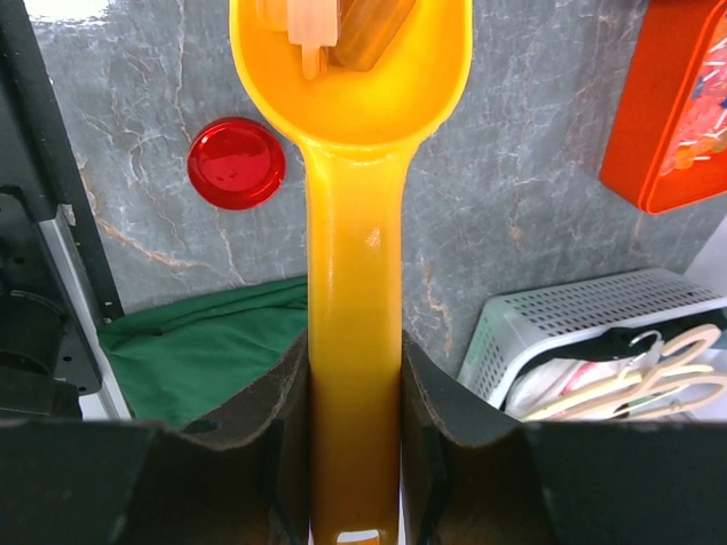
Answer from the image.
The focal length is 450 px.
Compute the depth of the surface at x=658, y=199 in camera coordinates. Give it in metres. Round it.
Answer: 0.43 metres
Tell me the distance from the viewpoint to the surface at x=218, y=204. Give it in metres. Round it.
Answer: 0.31 metres
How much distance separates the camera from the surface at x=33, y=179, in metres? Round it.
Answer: 0.27 metres
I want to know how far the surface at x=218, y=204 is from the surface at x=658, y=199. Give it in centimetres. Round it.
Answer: 40 centimetres
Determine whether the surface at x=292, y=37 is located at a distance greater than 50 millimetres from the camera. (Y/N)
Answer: Y
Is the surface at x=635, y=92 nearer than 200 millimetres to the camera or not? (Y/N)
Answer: N
